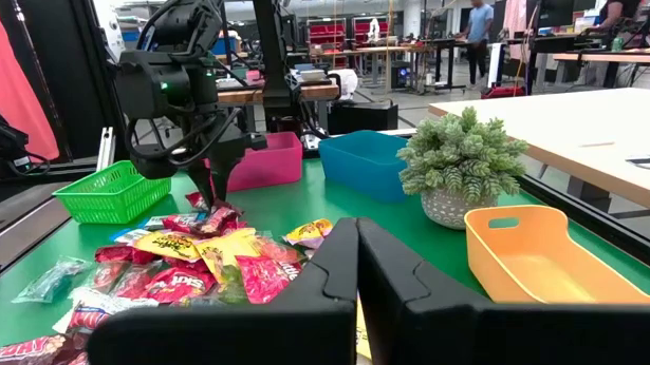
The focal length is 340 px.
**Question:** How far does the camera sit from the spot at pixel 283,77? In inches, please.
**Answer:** I'd say 26.6in.

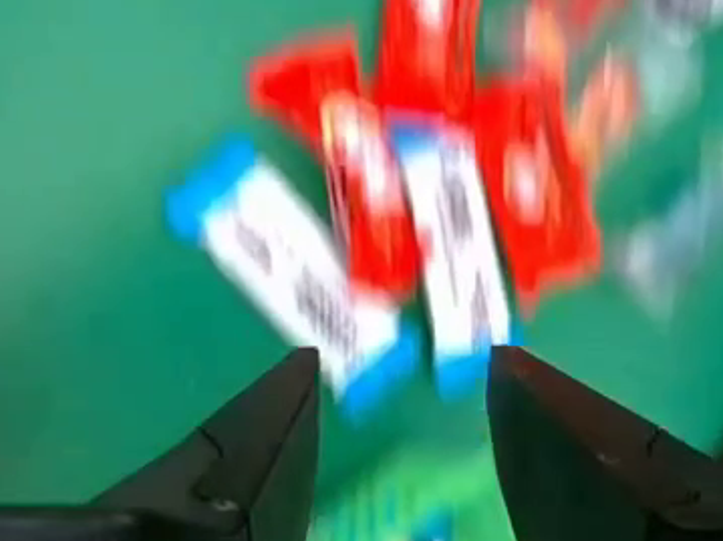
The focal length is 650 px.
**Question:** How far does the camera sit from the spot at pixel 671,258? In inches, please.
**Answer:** I'd say 10.1in.

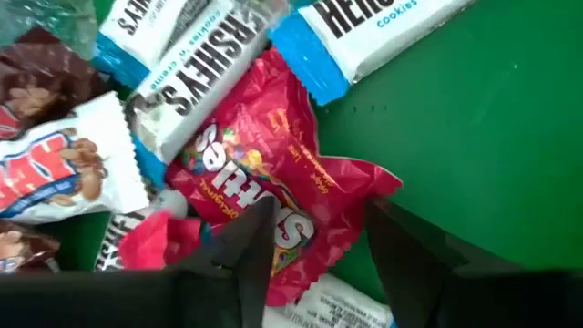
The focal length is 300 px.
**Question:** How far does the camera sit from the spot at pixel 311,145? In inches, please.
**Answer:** I'd say 4.0in.

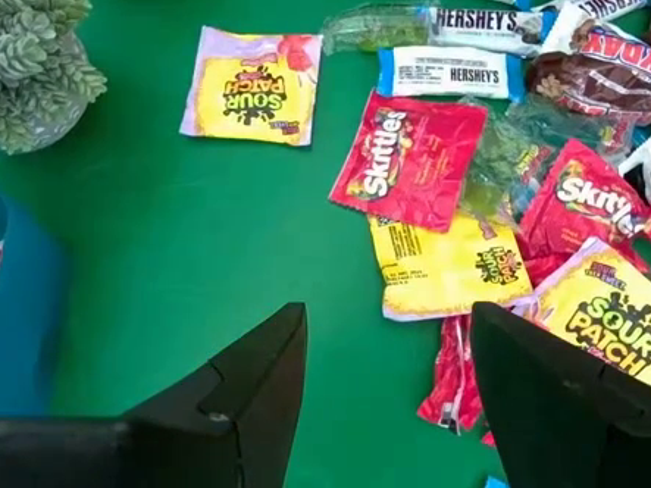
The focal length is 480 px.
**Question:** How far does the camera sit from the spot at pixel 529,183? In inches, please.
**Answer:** I'd say 10.8in.

